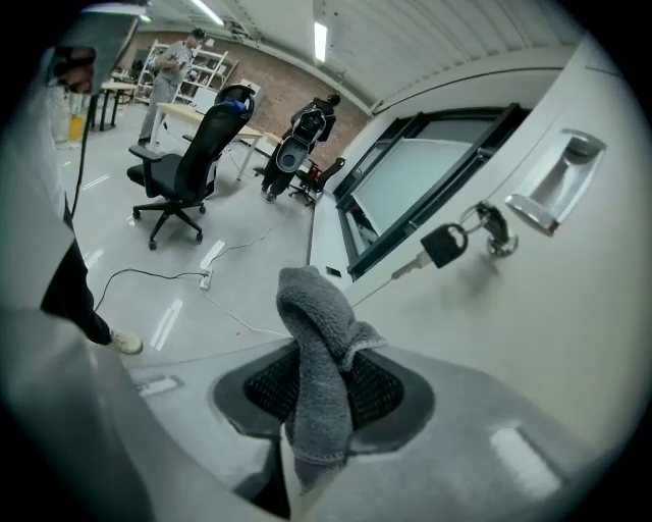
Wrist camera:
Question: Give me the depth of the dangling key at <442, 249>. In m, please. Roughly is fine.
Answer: approximately 0.08 m

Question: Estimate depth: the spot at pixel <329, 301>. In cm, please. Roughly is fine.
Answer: approximately 9 cm

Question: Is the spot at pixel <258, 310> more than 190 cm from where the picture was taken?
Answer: no

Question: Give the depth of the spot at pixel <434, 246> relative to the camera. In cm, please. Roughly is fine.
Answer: approximately 8 cm

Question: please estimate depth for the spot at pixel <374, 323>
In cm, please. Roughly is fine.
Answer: approximately 13 cm

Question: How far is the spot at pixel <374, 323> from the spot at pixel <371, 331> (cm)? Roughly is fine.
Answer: approximately 4 cm

